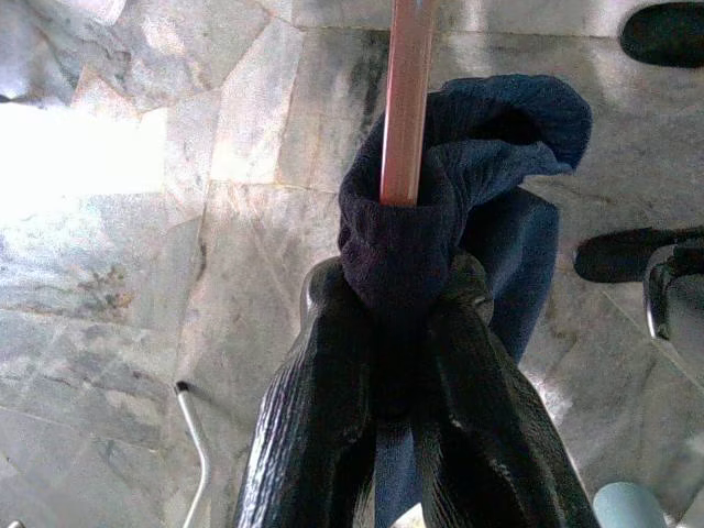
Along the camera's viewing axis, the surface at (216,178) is 88.2 centimeters out.
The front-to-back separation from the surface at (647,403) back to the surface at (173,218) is 30.3 centimeters.
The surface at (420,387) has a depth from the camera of 6.9 centimeters.
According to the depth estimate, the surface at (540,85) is 10.0 centimeters from the camera.
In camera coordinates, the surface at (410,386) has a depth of 7.6 centimeters.
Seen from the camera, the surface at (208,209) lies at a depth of 90.0 centimeters.
